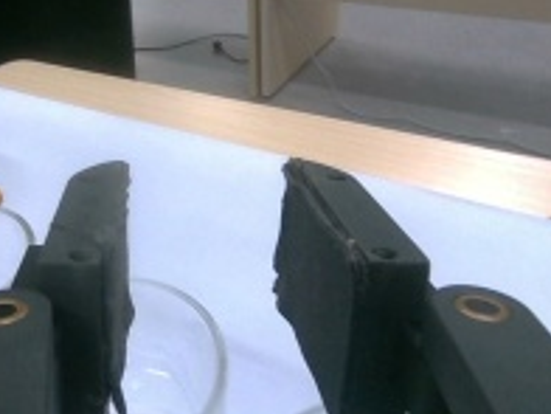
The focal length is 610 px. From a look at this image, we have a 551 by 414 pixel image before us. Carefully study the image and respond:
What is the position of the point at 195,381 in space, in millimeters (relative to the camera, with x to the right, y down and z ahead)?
(-27, 58, 208)

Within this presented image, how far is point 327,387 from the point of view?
88 millimetres

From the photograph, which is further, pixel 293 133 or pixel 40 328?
pixel 293 133

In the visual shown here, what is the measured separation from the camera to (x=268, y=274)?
0.338 m

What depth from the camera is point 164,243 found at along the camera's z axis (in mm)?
356

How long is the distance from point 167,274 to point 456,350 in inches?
11.01

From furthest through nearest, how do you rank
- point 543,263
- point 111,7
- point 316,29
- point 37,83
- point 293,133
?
point 316,29
point 111,7
point 37,83
point 293,133
point 543,263

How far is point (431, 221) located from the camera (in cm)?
37.5

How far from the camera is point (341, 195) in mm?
93

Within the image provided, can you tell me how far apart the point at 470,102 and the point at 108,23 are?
1090 mm

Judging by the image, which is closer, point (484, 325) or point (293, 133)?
point (484, 325)

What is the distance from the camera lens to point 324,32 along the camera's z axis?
7.218 feet

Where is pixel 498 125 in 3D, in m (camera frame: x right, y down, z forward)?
(0.599, -0.227, 1.817)

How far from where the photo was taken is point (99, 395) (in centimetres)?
7.9

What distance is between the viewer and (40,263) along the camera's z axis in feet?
0.237

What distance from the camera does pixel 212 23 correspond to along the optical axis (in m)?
2.464

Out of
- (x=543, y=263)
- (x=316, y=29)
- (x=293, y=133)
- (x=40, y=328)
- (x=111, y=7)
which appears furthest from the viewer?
(x=316, y=29)

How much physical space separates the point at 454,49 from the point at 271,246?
2.057 meters

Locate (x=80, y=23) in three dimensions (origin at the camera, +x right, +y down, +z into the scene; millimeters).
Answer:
(-479, -453, 1435)

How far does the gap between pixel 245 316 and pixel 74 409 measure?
0.235 metres

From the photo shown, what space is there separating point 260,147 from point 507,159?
0.172 meters

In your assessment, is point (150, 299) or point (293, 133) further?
point (293, 133)
